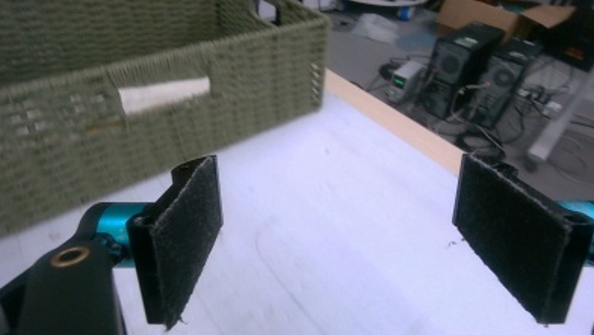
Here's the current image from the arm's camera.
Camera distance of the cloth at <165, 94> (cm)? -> Approximately 29.8 centimetres.
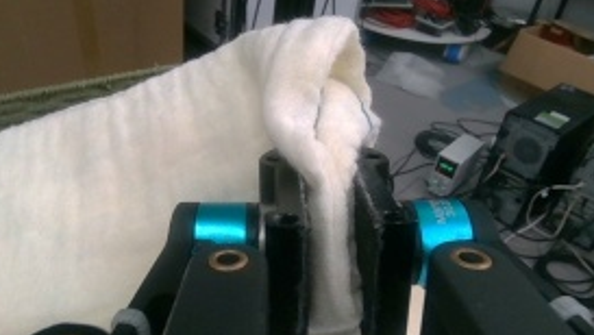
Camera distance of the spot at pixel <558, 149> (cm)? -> Approximately 138.2 centimetres.
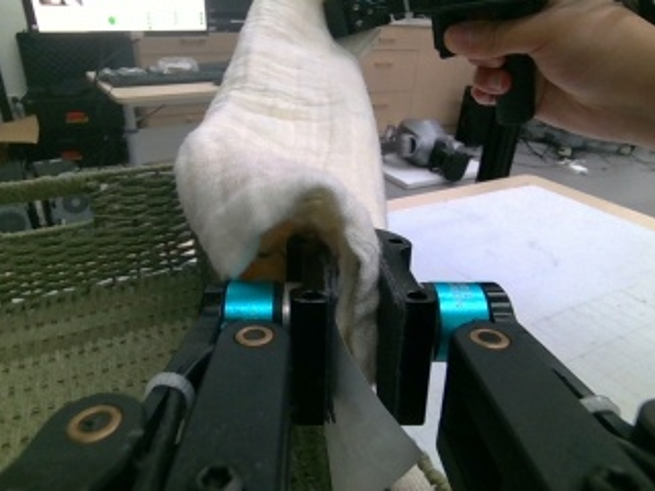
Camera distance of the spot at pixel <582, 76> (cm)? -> Approximately 25.1 centimetres.
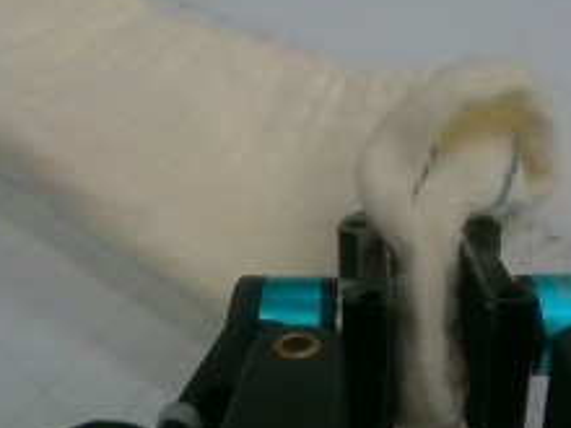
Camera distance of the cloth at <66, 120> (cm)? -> Approximately 16.2 centimetres.
